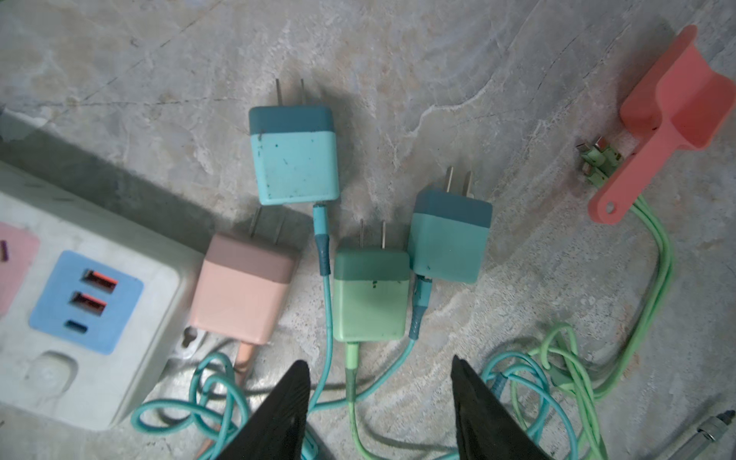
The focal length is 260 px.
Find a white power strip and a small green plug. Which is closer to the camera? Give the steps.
White power strip: at (98, 289), depth ≈ 11.1 cm
Small green plug: at (372, 270), depth ≈ 13.7 cm
Depths: 11.1 < 13.7
Closer to the camera: white power strip
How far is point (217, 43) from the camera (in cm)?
14.3
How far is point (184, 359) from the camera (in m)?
0.14
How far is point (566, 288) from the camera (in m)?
0.19
